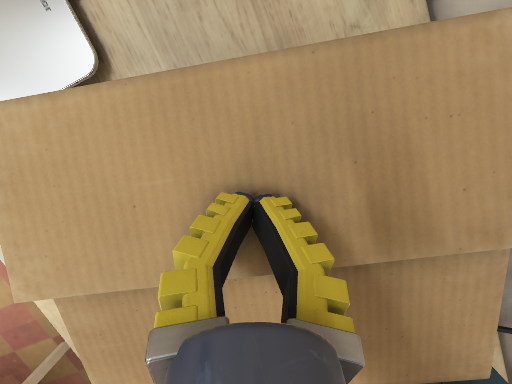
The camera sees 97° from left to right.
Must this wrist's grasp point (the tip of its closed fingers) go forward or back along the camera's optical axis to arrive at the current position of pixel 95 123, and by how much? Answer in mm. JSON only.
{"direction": "forward", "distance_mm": 18}

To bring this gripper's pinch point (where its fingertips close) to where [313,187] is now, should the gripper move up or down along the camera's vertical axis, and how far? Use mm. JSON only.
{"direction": "up", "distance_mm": 20}

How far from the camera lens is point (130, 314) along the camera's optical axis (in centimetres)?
18.1

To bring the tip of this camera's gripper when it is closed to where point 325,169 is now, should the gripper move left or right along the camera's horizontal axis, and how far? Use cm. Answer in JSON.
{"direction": "right", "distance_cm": 4.3}

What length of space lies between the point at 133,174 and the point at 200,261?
0.286 feet

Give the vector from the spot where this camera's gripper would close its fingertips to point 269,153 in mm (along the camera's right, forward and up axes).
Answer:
(10, 13, 40)

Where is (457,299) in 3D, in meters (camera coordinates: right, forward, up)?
(0.148, 0.167, -0.079)

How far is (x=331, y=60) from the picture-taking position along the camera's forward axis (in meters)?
0.128

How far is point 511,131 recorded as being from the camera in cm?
12.6

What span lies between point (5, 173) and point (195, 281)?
0.162 meters

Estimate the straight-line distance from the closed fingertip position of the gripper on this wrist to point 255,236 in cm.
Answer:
2.1

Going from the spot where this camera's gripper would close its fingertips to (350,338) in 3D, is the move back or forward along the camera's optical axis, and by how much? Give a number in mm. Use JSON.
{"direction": "back", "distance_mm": 56}

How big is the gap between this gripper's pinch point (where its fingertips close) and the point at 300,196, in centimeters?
3.5

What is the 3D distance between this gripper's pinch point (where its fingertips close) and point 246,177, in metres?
0.031

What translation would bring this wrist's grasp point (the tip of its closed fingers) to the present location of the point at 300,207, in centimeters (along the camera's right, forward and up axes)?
(2.9, 1.5, 0.8)

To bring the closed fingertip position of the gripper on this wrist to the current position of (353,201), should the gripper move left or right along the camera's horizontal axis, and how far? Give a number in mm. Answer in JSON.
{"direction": "right", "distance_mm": 60}

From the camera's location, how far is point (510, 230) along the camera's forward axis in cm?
13.0

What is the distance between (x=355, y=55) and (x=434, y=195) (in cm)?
9.2

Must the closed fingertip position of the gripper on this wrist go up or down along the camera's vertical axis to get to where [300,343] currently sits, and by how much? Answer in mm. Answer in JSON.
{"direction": "down", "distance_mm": 19}

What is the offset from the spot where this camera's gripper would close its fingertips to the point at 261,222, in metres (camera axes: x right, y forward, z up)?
(0.005, -0.004, 0.002)
